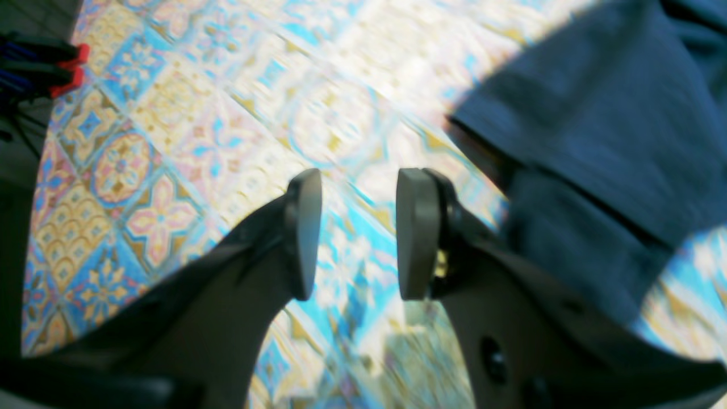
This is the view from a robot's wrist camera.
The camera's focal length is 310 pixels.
What depth does the camera see the t-shirt at [596, 141] at?
[A] 18.2 centimetres [B] 40.2 centimetres [C] 27.1 centimetres
-> A
Between the point at [339, 380] and the point at [345, 80], which is at greater depth?
[A] the point at [339, 380] [B] the point at [345, 80]
-> B
What's the range from the camera to the point at [322, 107]?
[A] 60.6 centimetres [B] 27.9 centimetres
-> B
Between the point at [663, 313] and the point at [137, 218], what's closest to the camera?
[A] the point at [663, 313] [B] the point at [137, 218]
-> A
Report the depth value at the point at [346, 275].
[A] 11.2 centimetres [B] 103.7 centimetres [C] 49.4 centimetres [D] 23.5 centimetres
-> D
